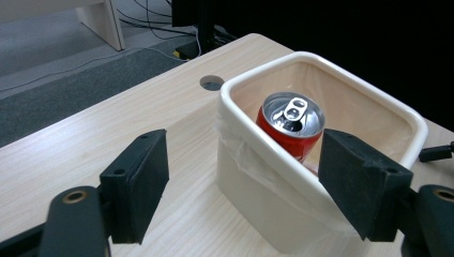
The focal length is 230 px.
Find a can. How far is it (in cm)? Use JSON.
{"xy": [290, 116], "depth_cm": 19.6}
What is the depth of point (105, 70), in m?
1.444
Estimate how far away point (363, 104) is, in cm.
26.0
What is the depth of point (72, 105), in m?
1.222
